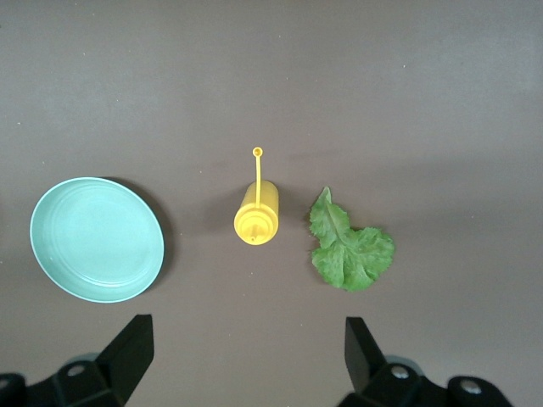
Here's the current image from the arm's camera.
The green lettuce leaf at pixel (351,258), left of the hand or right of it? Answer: right
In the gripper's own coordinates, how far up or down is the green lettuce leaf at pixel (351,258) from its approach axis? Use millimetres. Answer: down by 60 mm
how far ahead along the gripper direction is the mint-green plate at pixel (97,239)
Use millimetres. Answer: roughly 339 mm
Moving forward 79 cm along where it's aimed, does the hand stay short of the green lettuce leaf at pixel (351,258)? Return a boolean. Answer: false
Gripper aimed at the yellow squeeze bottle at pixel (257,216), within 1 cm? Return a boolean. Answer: false
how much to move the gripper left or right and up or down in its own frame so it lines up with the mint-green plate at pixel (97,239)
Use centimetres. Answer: left by 25.7 cm and down by 3.3 cm
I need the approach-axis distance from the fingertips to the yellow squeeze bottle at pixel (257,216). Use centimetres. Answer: roughly 18.0 cm
